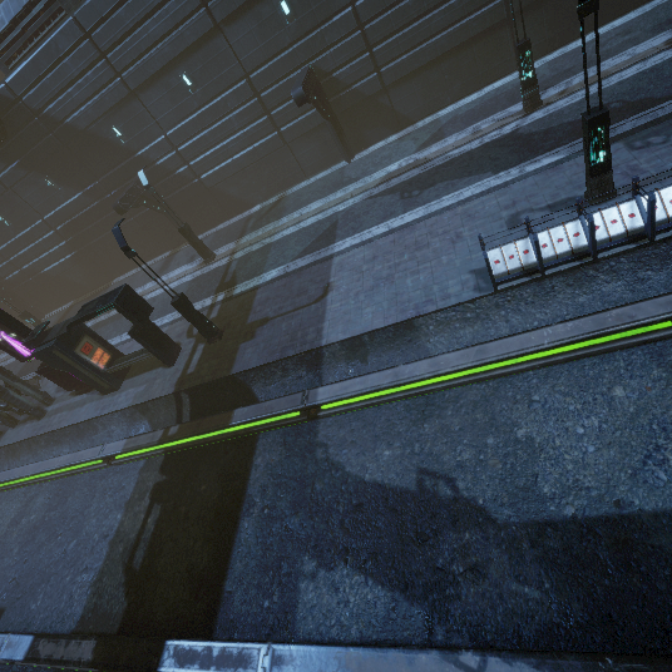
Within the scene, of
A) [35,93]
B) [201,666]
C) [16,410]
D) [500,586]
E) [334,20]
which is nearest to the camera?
[500,586]

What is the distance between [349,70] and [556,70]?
9.37m

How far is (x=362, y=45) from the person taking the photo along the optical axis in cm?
1968

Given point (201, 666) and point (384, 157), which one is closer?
point (201, 666)

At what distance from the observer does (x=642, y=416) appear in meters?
8.45

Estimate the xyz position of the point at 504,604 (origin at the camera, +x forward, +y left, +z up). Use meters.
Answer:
(7.41, -3.17, -5.08)

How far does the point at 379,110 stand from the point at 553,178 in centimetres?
1189

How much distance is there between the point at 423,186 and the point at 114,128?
1830 centimetres

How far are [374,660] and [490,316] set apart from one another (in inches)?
340

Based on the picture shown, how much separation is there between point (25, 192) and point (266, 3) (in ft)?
65.2

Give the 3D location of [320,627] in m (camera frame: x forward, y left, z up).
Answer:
(8.64, 0.35, -6.48)

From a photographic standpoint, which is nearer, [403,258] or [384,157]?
[403,258]

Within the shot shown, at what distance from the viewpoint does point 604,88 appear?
15.3 metres

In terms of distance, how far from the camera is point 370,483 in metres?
10.4

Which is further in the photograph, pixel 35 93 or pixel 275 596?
pixel 35 93

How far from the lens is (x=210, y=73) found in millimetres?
21084

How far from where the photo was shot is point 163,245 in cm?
2887

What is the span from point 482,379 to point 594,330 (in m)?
2.81

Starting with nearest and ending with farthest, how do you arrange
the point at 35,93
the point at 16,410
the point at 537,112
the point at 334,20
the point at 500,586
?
1. the point at 500,586
2. the point at 537,112
3. the point at 334,20
4. the point at 16,410
5. the point at 35,93

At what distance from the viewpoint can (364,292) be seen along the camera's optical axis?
14205mm

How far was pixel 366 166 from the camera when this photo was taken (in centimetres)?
2149

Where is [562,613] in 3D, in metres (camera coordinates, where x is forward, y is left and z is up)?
(6.96, -3.99, -4.91)

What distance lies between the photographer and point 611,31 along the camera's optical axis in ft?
59.0
